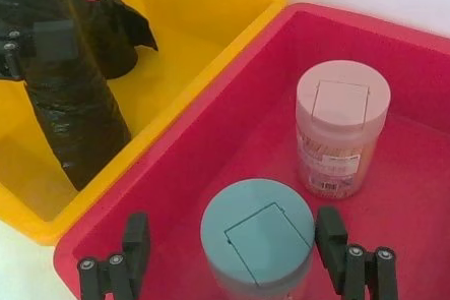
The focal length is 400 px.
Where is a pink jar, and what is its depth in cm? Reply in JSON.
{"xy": [340, 127], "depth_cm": 20.5}
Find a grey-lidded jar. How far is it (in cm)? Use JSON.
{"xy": [255, 238], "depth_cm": 16.9}
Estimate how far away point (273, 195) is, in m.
0.180
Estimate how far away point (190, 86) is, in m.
0.253
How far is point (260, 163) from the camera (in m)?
0.290
